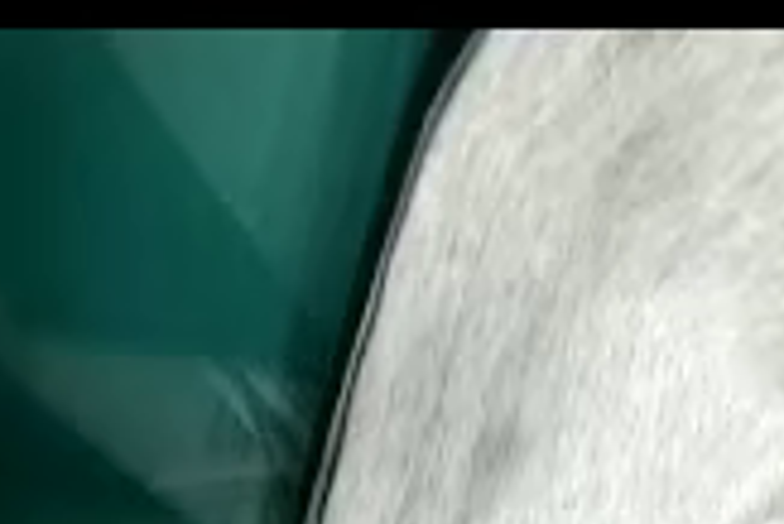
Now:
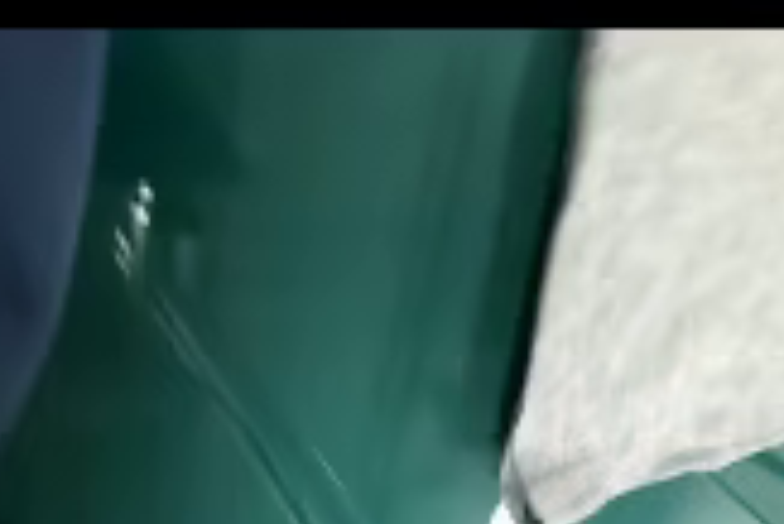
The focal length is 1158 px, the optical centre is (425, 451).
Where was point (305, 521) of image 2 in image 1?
out of view
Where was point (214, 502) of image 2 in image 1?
out of view
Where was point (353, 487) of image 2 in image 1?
out of view
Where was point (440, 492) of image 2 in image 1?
out of view
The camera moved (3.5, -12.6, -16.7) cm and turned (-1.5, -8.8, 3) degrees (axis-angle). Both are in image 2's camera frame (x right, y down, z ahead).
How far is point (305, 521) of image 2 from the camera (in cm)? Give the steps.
Match in image 1: out of view, so can't triangulate
Depth by eye ≈ 25.1 cm
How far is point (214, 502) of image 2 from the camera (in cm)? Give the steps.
Match in image 1: out of view, so can't triangulate
Depth by eye ≈ 23.5 cm
